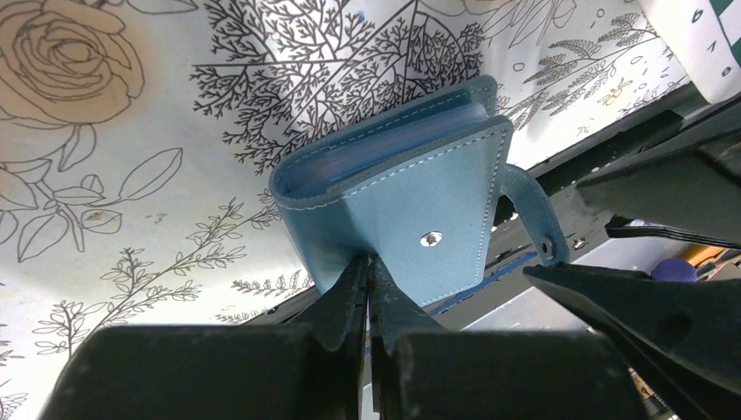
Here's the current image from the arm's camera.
Question: distance camera the card holder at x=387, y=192
Use a full sentence.
Answer: The card holder has a depth from the camera of 4.3 inches.

